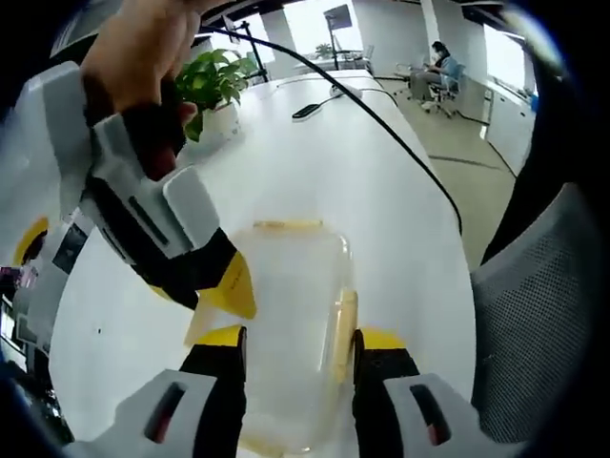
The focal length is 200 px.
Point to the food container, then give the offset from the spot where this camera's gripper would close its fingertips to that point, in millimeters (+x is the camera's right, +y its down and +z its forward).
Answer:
(291,315), offset (-9, 30, 70)

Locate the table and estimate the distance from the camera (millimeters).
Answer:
(381, 181), 284 millimeters

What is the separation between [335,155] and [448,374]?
1.223ft

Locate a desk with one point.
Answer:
(400, 209)

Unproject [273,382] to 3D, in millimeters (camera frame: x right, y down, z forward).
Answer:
(-28, 139, 154)

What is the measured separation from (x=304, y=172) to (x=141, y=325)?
37.4 centimetres

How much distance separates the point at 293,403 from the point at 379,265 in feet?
0.546

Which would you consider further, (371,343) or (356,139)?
(356,139)

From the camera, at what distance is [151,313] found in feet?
0.738

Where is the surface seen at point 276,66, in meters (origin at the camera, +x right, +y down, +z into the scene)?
(-0.514, -3.418, 2.985)

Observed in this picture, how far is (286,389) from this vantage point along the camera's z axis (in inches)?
5.79

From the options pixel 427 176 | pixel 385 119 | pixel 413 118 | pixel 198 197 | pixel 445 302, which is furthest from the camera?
pixel 413 118

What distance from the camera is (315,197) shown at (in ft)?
0.950

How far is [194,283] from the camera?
88mm

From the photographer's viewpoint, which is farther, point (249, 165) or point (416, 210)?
point (249, 165)

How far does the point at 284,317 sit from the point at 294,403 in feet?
0.296

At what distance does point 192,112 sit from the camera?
87 millimetres

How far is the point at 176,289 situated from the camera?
12.1cm

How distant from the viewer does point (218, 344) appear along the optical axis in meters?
0.077

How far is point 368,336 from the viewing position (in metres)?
0.091
